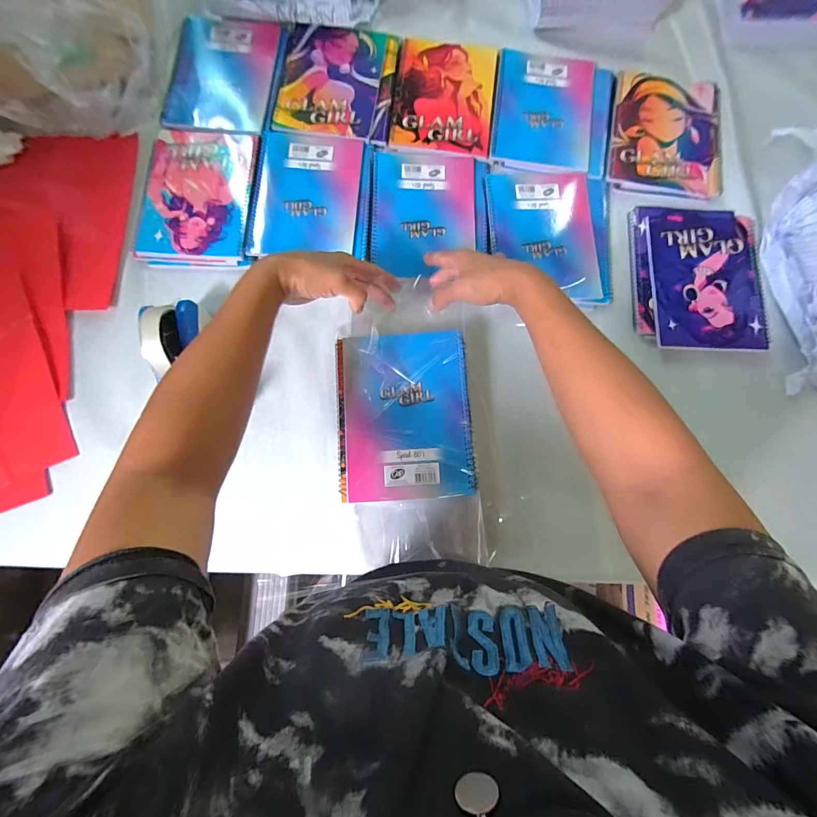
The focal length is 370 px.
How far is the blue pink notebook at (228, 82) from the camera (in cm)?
57.5
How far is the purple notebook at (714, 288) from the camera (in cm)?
52.2
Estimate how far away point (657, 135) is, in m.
0.558
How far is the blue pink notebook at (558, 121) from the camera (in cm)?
57.0
